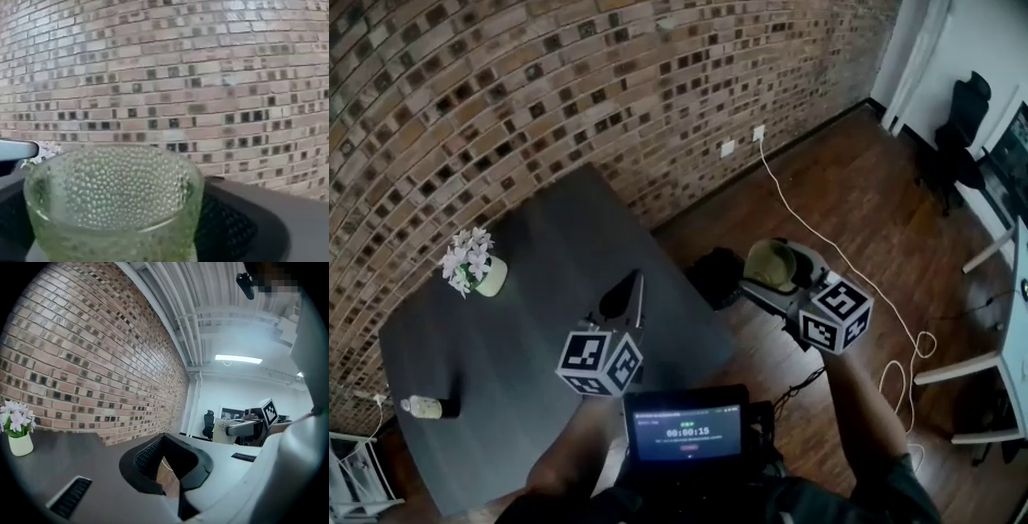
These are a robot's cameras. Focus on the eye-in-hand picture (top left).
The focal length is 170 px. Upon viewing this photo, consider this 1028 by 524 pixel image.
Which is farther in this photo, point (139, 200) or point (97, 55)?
point (97, 55)

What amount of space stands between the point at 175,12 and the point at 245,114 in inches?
23.53

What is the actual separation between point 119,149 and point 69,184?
3.4 cm

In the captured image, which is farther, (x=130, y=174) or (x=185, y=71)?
(x=185, y=71)

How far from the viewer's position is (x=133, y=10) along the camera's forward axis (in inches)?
27.81

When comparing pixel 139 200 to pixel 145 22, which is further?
pixel 145 22

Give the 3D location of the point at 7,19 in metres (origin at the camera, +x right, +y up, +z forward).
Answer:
(-1.075, 0.756, 0.675)

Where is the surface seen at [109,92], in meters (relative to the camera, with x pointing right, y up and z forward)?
(-0.268, 0.188, 0.792)

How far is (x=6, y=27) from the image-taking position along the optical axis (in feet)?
2.254

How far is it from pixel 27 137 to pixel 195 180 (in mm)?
1146

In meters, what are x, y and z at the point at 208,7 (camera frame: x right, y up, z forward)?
(0.251, 0.584, 0.710)

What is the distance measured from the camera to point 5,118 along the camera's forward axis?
0.826 m

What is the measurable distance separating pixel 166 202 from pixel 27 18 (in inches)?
50.34

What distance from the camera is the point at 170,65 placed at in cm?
76.8

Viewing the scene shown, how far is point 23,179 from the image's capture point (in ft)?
0.198

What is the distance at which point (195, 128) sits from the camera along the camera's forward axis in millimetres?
829

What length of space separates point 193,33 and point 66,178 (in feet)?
2.759

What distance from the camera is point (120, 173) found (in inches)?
3.69

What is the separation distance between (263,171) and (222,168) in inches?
8.77

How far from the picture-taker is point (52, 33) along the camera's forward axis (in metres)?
0.716

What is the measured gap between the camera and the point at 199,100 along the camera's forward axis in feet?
2.634
